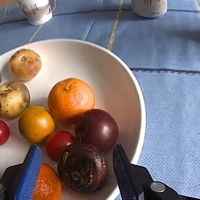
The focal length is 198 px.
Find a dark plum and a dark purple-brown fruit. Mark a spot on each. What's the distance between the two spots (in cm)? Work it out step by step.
Dark plum: pixel (96, 130), depth ≈ 15.5 cm
Dark purple-brown fruit: pixel (82, 167), depth ≈ 13.9 cm
Offset across the image ≈ 2.8 cm
Depth offset = 15.5 − 13.9 = 1.6 cm
Total distance = √(offset across the image² + depth offset²) = √(2.8² + 1.6²) = 3.2 cm
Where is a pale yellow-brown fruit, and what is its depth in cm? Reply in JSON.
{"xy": [11, 99], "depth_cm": 20.9}
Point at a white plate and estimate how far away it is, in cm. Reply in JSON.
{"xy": [89, 55], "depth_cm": 24.0}
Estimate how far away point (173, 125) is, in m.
0.18
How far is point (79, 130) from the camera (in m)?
0.16
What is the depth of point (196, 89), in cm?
20.0
